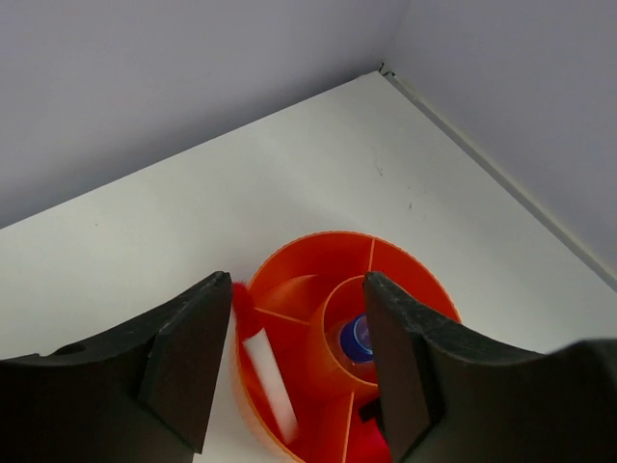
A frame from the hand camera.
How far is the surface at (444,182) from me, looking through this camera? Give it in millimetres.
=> 451 mm
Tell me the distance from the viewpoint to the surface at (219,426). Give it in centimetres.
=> 26.4 cm
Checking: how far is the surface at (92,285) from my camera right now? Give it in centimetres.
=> 29.0 cm
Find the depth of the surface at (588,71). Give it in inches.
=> 15.6 in
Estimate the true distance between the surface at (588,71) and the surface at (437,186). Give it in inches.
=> 7.6 in
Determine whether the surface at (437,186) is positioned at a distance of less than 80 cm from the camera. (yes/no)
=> yes
